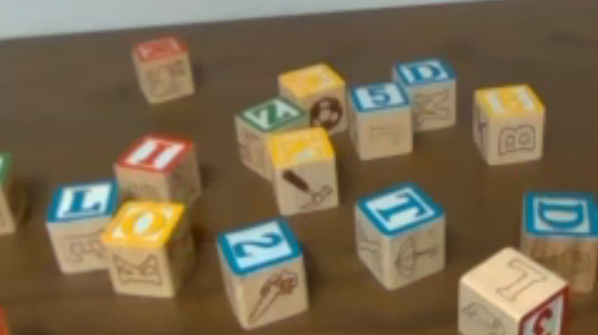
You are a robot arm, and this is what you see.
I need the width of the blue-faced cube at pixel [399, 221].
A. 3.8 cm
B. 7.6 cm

A.

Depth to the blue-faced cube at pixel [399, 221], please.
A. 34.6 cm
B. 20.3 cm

A.

